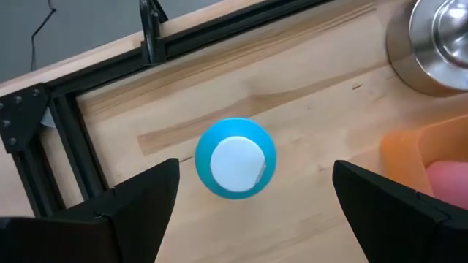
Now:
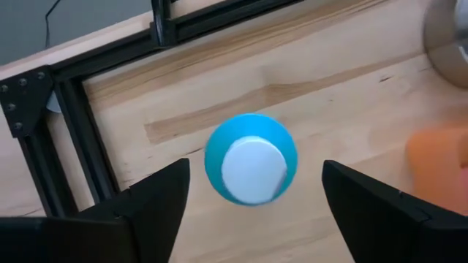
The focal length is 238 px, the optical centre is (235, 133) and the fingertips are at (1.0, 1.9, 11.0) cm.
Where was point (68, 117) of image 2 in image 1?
[62, 131]
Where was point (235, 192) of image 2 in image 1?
[221, 182]
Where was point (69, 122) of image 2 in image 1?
[63, 136]
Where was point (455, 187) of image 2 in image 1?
[423, 182]
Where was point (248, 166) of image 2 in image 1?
[233, 160]
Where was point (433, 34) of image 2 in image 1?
[394, 48]
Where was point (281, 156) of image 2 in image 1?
[260, 151]
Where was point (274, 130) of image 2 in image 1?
[255, 130]
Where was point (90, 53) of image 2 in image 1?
[84, 71]
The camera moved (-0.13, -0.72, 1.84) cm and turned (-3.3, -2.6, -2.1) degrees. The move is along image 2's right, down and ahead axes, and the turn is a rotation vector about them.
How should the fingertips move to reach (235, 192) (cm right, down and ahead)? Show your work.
Same point in image 1: (221, 182)
Lens distortion: small
Without the rotation = (221, 182) rotated by (3.3, 2.6, 2.1) degrees = (230, 167)
Parallax in y = 167 − 192 = -25 px
Pixels from centre = 167 − 133 = 34 px
Depth = (focal length × move down − pixels from centre × move ahead) ÷ parallax = (238 × (-0.72) − 34 × 1.84) ÷ (-25) = (-171.36 − 62.56) ÷ (-25) = -233.92 ÷ (-25) = 9.4 cm
Right of the camera = (x − centre x) × depth ÷ focal length = (235 − 235) × 9.4 ÷ 238 = 0.0 cm
Down from the camera = (y − centre y) × depth ÷ focal length = (192 − 133) × 9.4 ÷ 238 = 2.3 cm
From the fingertips = (right, down, depth) − fingertips = (0.0, 2.3, 9.4) − (1.0, 1.9, 11.0) = (-1.0, 0.4, -1.6) cm
Between the fingers? yes
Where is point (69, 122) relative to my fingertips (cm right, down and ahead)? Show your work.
Same point in image 1: (63, 136)
Lens distortion: small
Without the rotation = (63, 136) rotated by (3.3, 2.6, 2.1) degrees = (79, 116)
Parallax in x = 79 − 69 = 10 px
Pixels from centre = 79 − 235 = -156 px
Depth = (focal length × move right − pixels from centre × move ahead) ÷ parallax = (238 × (-0.13) − (-156) × 1.84) ÷ 10 = (-30.94 − (-287.04)) ÷ 10 = 256.1 ÷ 10 = 25.6 cm
Right of the camera ≈ -18.1 cm
Down from the camera ≈ -1.2 cm
From the fingertips = (right, down, depth) − fingertips = (-18.1, -1.2, 25.6) − (1.0, 1.9, 11.0) = (-19.1, -3.1, 14.6) cm
Between the fingers? no
